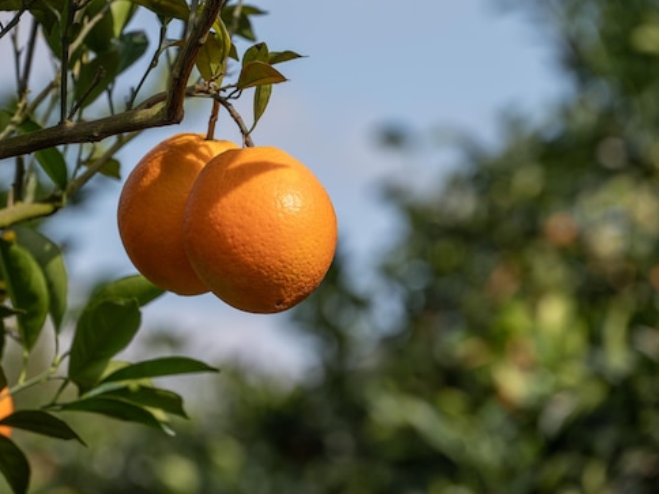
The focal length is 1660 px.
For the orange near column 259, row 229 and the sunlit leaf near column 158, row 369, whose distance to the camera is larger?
The sunlit leaf.
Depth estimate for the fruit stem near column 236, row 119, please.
785 mm.
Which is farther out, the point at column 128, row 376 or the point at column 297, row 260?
The point at column 128, row 376.
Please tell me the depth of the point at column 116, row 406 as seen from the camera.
863 mm.
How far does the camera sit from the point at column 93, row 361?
860 mm.
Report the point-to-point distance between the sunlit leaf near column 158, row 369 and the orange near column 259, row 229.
158 mm.
